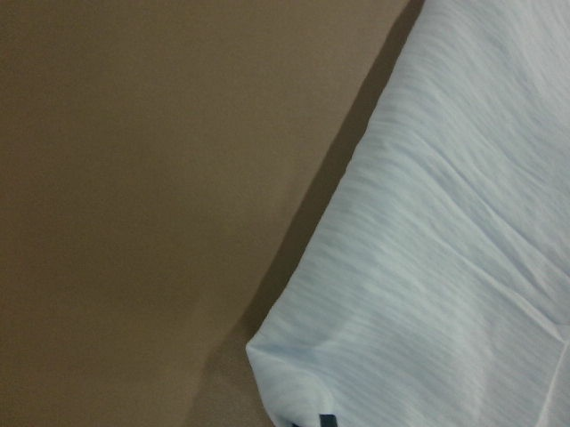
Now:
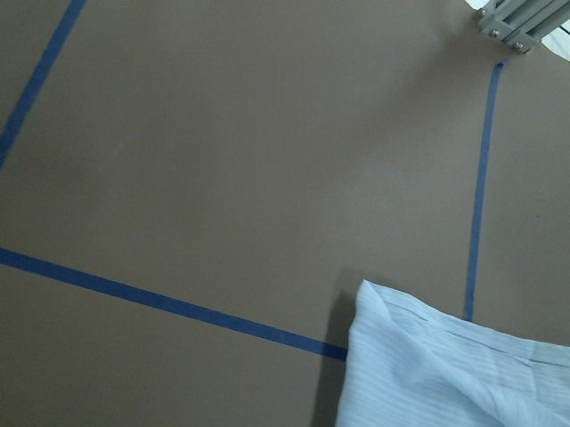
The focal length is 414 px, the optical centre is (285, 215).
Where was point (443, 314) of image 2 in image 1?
out of view
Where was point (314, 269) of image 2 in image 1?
out of view
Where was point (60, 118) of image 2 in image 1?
out of view
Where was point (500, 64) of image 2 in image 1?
out of view
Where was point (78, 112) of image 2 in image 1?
out of view
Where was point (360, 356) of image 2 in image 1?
out of view
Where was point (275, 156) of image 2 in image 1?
out of view
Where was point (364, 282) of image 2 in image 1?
out of view
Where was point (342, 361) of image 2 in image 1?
out of view
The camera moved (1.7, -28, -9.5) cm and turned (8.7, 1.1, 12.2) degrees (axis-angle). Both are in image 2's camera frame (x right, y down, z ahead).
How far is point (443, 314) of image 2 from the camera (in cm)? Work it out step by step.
In image 1: out of view, so can't triangulate
Depth by eye ~ 36.6 cm
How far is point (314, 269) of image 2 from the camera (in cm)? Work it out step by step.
In image 1: out of view, so can't triangulate
Depth by eye ~ 34.2 cm
